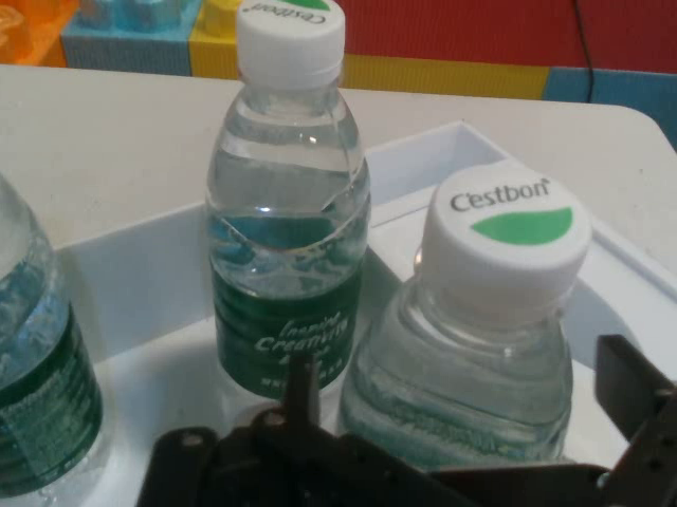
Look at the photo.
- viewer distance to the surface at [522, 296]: 4.8 inches
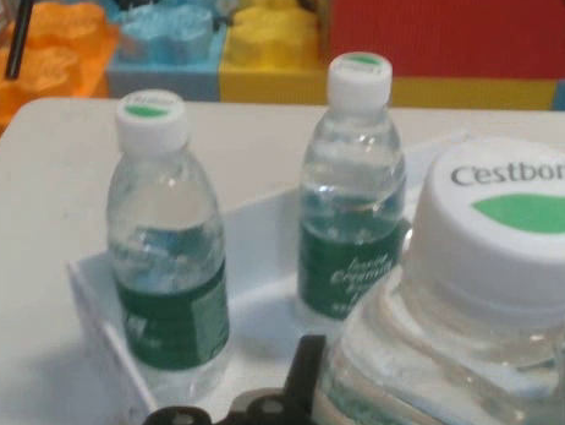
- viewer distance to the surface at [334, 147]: 15.2 inches
